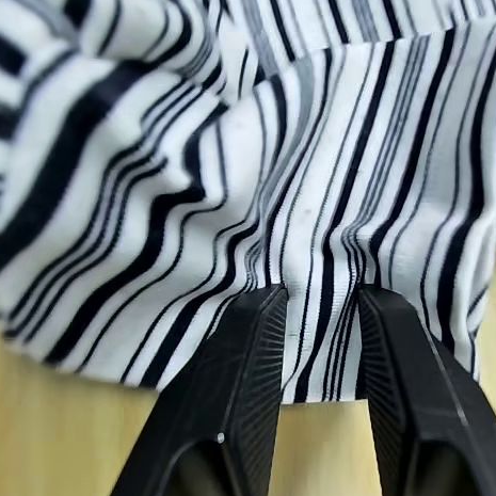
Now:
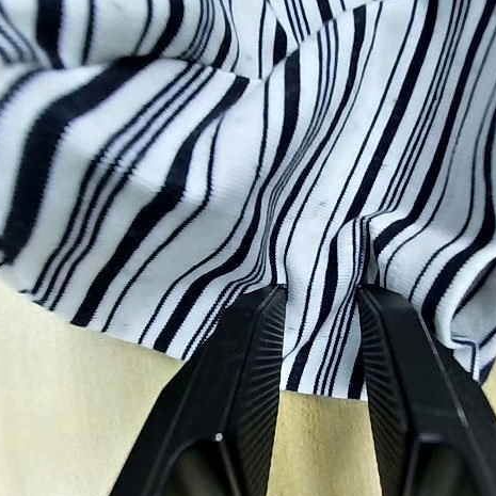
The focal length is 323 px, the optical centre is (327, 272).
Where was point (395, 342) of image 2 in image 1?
on the gripper
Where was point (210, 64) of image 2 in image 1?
moved
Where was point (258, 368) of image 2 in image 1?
on the gripper
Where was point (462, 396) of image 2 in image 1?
on the gripper
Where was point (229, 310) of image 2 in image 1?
on the gripper
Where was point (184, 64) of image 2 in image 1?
moved
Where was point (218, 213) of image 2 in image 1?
moved
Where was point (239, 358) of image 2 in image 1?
on the gripper
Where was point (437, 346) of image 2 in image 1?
on the gripper
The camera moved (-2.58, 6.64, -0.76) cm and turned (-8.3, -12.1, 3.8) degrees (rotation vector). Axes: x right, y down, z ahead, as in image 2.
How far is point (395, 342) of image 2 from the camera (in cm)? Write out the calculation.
Match in image 1: it moves with the camera, so can't triangulate
Estimated depth ≈ 6.5 cm
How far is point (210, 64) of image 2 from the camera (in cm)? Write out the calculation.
Match in image 1: it moved, so can't triangulate
Estimated depth ≈ 8.5 cm
